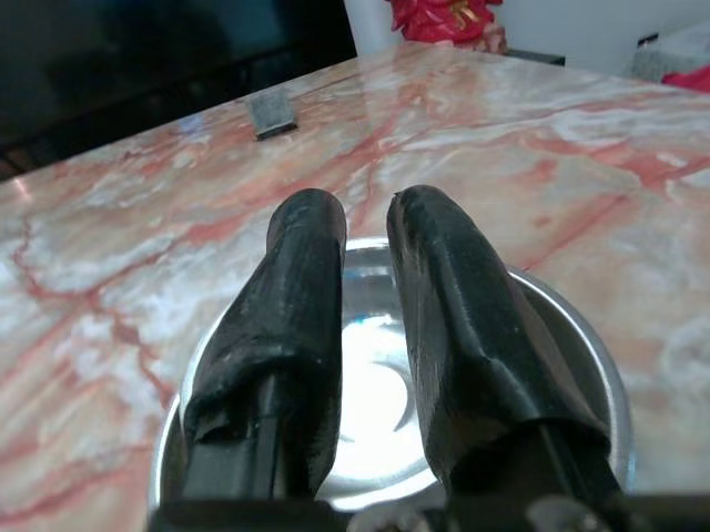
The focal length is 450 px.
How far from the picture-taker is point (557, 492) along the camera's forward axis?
0.059 m

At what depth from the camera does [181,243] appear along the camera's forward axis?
425mm

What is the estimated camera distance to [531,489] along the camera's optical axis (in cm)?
6.4

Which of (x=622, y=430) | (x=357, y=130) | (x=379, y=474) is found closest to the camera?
(x=622, y=430)

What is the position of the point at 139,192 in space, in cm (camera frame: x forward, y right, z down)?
(57.7, -27.4, -8.8)

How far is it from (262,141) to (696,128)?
1.566 feet

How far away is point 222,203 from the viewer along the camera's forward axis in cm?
47.9

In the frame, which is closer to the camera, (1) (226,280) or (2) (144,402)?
(2) (144,402)

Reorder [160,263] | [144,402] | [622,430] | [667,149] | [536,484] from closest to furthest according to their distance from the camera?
[536,484]
[622,430]
[144,402]
[667,149]
[160,263]

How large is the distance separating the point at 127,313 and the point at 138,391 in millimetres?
96

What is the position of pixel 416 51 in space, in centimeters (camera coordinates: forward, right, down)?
(82.0, 11.6, -38.2)

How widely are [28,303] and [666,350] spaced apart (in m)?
0.482

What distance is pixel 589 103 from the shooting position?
448 mm

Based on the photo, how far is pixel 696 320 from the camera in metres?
0.217

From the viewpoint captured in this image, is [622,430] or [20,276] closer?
[622,430]

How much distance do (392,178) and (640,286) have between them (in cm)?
23.2

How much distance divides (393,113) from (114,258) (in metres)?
0.363

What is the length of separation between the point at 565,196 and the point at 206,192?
0.373 m

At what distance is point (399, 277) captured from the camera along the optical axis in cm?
10.4

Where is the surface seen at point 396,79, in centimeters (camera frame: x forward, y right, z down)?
(69.9, 6.7, -28.2)

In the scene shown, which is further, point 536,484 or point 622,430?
point 622,430

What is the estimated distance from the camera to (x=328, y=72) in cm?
86.0

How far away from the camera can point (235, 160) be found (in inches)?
22.95
